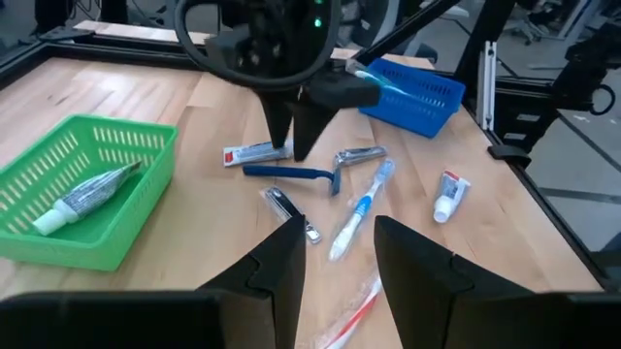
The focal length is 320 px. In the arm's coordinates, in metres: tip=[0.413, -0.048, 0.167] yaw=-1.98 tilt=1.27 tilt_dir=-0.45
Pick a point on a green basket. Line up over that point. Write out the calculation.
Green basket: at (58, 159)
Where the gripper would land: below the picture
Gap right in the picture ~ -0.241 m
Gap up in the picture ~ 0.170 m
Picture right, in the arm's axes = (cos(yaw), sin(yaw)) = (cos(-1.98), sin(-1.98)) = (-0.398, -0.917)
Picture up, in the arm's axes = (-sin(yaw), cos(yaw)) = (0.917, -0.398)
Move = gap right * picture right + gap up * picture up = -0.241 * (-0.398, -0.917) + 0.170 * (0.917, -0.398) = (0.252, 0.153) m
New position = tip + move = (0.413, -0.048) + (0.252, 0.153) = (0.665, 0.105) m
Length of the move = sqrt(0.252**2 + 0.153**2) = 0.295 m
Already lined up (within 0.02 m)? 0.295 >= 0.02, so no
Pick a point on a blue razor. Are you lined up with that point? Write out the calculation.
Blue razor: at (290, 174)
Where the gripper would land: below the picture
Gap right in the picture ~ -0.019 m
Gap up in the picture ~ 0.216 m
Picture right, in the arm's axes = (cos(yaw), sin(yaw)) = (cos(-1.98), sin(-1.98)) = (-0.398, -0.917)
Picture up, in the arm's axes = (-sin(yaw), cos(yaw)) = (0.917, -0.398)
Move = gap right * picture right + gap up * picture up = -0.019 * (-0.398, -0.917) + 0.216 * (0.917, -0.398) = (0.206, -0.069) m
New position = tip + move = (0.413, -0.048) + (0.206, -0.069) = (0.619, -0.117) m
Length of the move = sqrt(0.206**2 + (-0.069)**2) = 0.217 m
Lined up (within 0.02 m)? 0.217 >= 0.02, so no
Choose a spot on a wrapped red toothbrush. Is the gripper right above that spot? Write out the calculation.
Wrapped red toothbrush: at (354, 310)
Where the gripper would land: below the picture
Gap right in the picture ~ 0.046 m
Gap up in the picture ~ 0.066 m
Picture right, in the arm's axes = (cos(yaw), sin(yaw)) = (cos(-1.98), sin(-1.98)) = (-0.398, -0.917)
Picture up, in the arm's axes = (-sin(yaw), cos(yaw)) = (0.917, -0.398)
Move = gap right * picture right + gap up * picture up = 0.046 * (-0.398, -0.917) + 0.066 * (0.917, -0.398) = (0.042, -0.068) m
New position = tip + move = (0.413, -0.048) + (0.042, -0.068) = (0.455, -0.116) m
Length of the move = sqrt(0.042**2 + (-0.068)**2) = 0.080 m
Lined up (within 0.02 m)? 0.080 >= 0.02, so no
